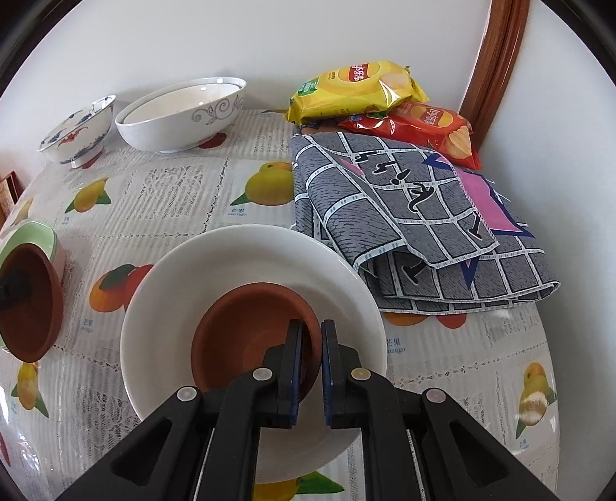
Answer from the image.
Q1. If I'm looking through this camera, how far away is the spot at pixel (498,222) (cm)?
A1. 19.9 cm

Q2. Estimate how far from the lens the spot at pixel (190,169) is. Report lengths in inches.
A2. 9.7 in

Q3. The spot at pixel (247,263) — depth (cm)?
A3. 13.2 cm

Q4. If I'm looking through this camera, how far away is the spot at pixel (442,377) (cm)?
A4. 14.0 cm

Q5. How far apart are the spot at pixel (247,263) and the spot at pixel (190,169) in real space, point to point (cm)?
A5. 18.4 cm

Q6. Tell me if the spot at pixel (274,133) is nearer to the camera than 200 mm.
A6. nope

